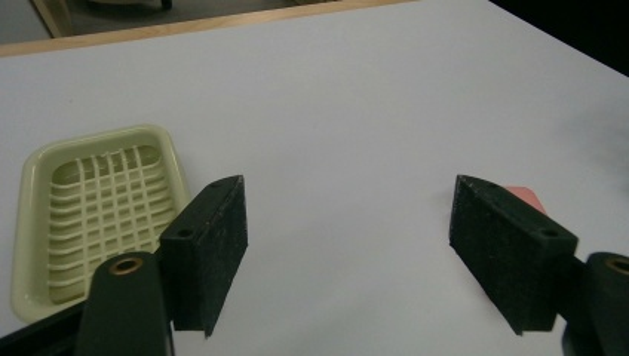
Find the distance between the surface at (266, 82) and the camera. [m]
Approx. 0.33 m

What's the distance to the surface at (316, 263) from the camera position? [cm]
Approx. 21 cm

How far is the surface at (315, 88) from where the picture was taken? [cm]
Approx. 33 cm

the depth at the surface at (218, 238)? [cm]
Approx. 8 cm

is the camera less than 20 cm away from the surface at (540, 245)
Yes

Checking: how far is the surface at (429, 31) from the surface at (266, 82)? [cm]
Approx. 25 cm

